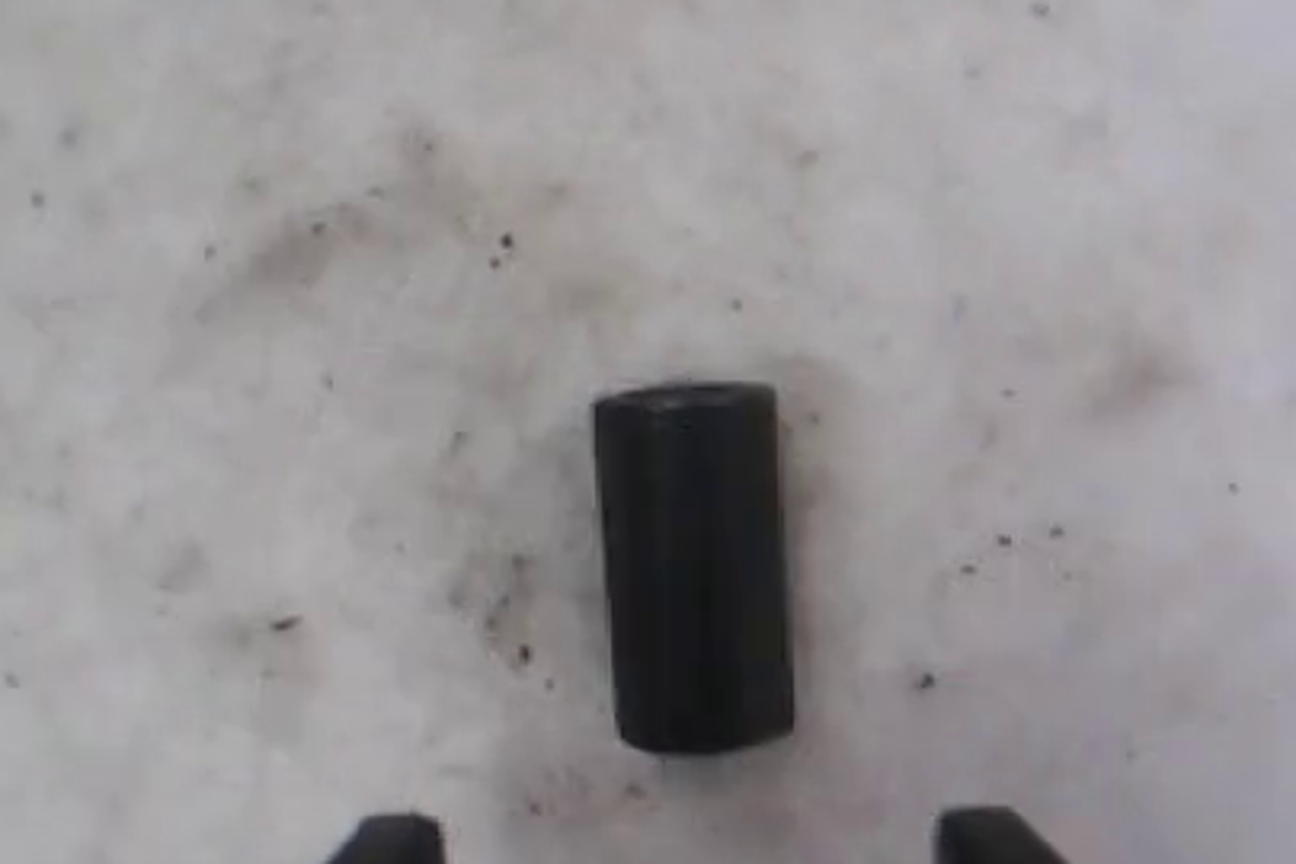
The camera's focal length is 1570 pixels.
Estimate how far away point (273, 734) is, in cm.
15.8
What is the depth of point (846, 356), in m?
0.160
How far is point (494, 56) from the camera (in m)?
0.152
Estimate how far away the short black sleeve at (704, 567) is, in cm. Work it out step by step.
Actual size ≈ 1.8 cm
Endpoints: (604, 574), (786, 562)
Size in the image = √((786 - 604)² + (574 - 562)²) = 182 px
Distance = focal length × actual size / size in the image = 1570 × 1.8 / 182 = 15.5 cm
